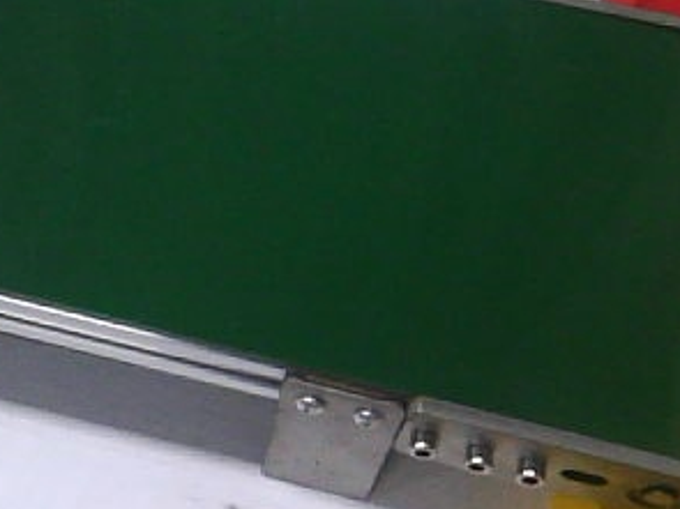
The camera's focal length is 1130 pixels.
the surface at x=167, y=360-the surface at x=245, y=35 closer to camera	surface at x=167, y=360
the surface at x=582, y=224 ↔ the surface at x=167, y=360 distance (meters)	0.124
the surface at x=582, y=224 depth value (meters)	0.331
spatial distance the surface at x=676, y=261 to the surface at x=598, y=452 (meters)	0.066
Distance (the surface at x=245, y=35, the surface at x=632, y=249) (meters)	0.130
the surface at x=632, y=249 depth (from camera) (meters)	0.329
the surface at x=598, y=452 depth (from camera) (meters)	0.293
